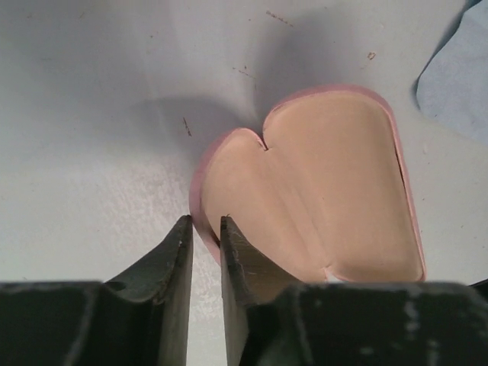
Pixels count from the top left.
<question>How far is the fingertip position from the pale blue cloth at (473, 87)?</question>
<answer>Looks like 18.9 cm.</answer>
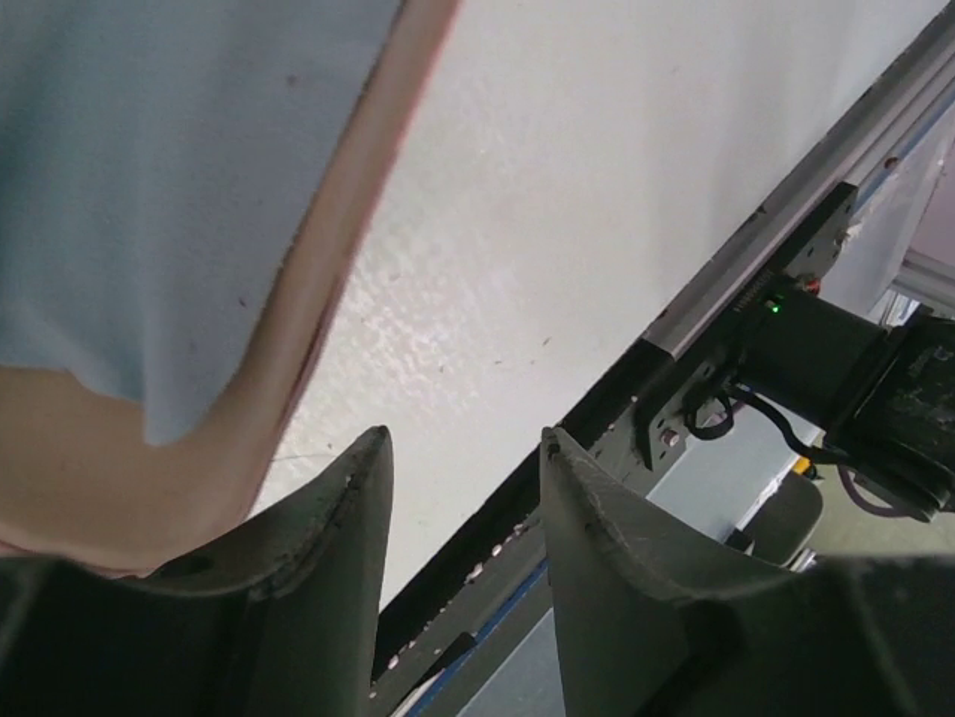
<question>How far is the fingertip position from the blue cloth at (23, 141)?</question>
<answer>Looks like 9.9 cm.</answer>
